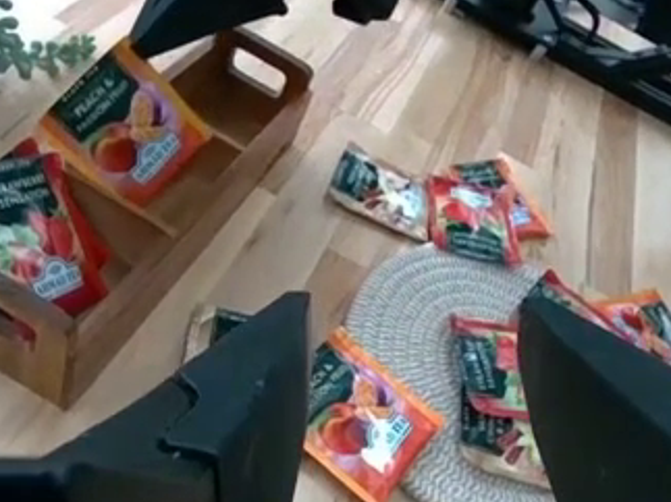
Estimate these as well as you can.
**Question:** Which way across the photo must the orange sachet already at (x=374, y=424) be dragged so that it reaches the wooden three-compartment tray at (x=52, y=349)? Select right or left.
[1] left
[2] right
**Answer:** 1

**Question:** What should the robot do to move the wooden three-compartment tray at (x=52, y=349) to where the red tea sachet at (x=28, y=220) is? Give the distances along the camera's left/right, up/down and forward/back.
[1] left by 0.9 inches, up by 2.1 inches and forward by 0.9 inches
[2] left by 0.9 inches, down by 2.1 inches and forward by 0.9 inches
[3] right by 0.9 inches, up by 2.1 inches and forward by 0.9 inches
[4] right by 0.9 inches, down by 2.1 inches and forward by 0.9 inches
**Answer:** 1

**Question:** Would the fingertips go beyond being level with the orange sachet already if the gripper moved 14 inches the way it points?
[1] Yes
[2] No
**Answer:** 1

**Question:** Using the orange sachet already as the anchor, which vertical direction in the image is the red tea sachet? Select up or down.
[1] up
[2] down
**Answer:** 1

